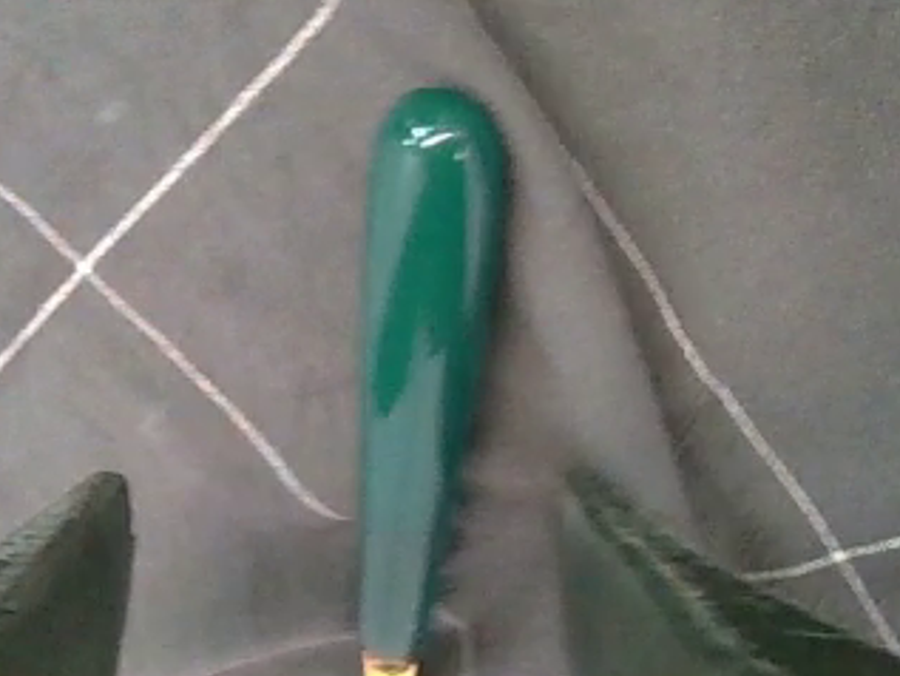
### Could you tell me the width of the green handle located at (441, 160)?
0.015 meters

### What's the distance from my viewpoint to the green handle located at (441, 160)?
0.126 meters

